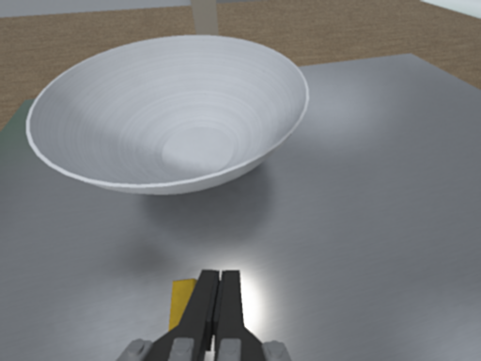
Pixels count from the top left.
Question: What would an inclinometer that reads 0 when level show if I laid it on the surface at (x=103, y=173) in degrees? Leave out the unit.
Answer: 55

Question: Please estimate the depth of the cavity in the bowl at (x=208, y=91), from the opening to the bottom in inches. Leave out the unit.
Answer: 3.2

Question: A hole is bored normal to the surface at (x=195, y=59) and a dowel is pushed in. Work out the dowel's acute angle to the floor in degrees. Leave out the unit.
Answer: 30

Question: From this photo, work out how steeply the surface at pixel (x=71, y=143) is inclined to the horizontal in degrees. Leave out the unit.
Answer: 60

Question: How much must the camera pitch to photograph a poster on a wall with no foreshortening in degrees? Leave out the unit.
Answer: 55

